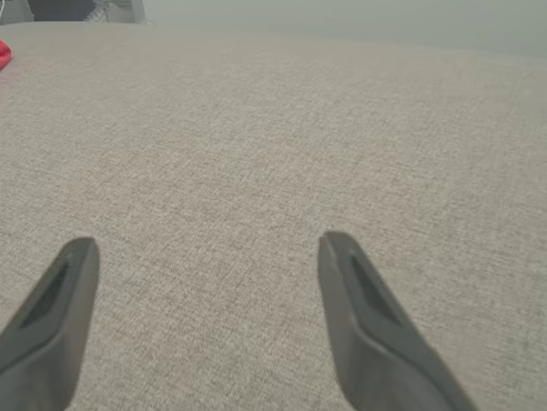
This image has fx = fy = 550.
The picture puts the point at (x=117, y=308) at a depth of 7.7 inches.
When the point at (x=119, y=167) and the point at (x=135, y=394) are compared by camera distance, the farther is the point at (x=119, y=167).
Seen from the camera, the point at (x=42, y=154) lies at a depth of 11.2 inches.
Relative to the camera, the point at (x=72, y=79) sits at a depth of 14.5 inches.
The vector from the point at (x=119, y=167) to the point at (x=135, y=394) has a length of 5.1 inches.
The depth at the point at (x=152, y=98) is 12.9 inches.
